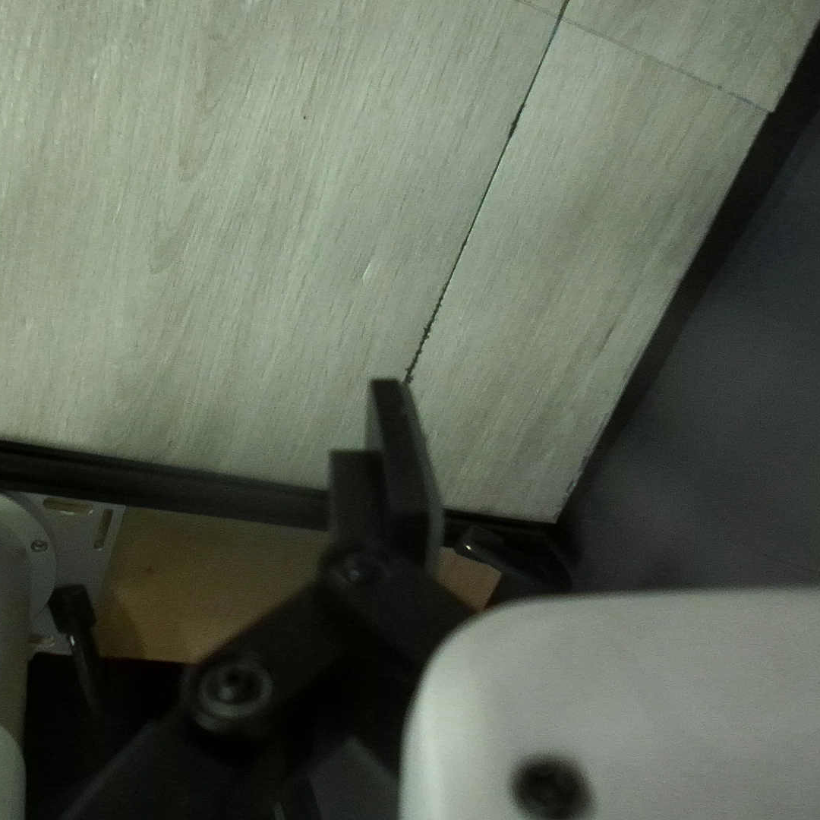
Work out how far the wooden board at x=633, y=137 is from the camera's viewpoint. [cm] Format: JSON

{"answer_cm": 46.3}

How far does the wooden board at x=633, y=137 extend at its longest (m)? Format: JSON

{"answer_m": 0.295}

